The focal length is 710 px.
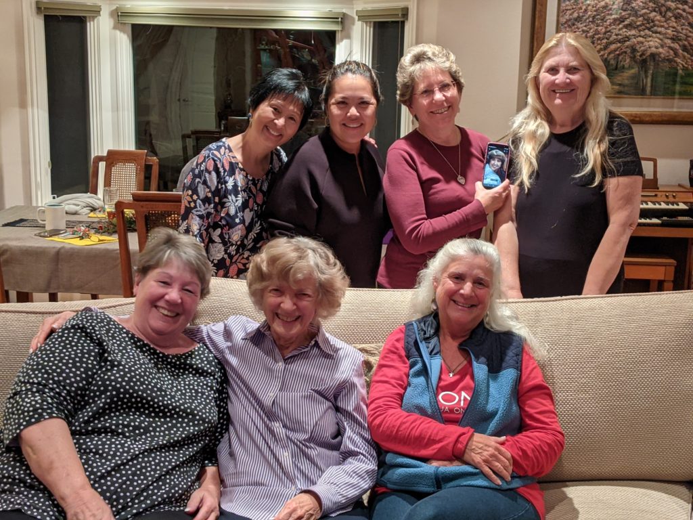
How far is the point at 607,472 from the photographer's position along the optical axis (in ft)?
6.33

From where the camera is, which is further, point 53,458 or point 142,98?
point 142,98

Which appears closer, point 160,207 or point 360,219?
point 360,219

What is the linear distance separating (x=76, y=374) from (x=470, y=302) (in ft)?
3.11

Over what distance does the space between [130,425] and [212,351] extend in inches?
11.6

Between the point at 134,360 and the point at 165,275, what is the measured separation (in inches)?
8.4

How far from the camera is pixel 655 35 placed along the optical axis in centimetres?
448

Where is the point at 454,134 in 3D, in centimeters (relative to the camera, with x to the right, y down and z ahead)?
(36, -42, 235)

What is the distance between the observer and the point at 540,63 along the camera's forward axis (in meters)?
2.23

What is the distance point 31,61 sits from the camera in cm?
514

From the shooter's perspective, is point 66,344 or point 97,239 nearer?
point 66,344

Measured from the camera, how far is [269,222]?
2.28 m

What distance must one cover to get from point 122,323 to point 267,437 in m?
0.45

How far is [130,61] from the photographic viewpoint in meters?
5.43

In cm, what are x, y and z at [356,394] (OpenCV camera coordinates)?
(2, 33, 174)

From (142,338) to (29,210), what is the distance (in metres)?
2.88

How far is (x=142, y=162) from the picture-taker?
15.6ft

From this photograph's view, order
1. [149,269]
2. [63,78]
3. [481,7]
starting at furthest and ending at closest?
[63,78] → [481,7] → [149,269]

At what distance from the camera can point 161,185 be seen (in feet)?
18.4

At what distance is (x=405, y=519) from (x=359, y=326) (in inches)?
23.3

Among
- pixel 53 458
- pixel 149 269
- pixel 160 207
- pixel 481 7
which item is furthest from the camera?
pixel 481 7

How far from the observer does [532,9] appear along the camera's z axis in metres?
4.32

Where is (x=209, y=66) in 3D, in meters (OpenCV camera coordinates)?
(-1.06, -1.49, 5.45)
